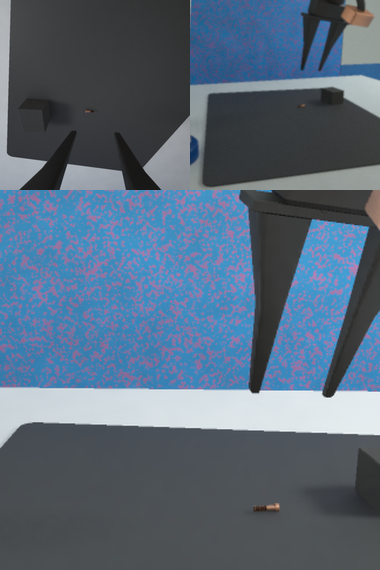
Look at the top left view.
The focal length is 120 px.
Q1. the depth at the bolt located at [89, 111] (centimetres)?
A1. approx. 23.2cm

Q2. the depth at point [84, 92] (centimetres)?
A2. approx. 21.7cm

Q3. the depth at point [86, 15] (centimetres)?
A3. approx. 16.3cm

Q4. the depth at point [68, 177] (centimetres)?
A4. approx. 34.7cm

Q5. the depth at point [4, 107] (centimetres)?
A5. approx. 22.3cm

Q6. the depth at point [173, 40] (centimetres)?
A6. approx. 18.5cm

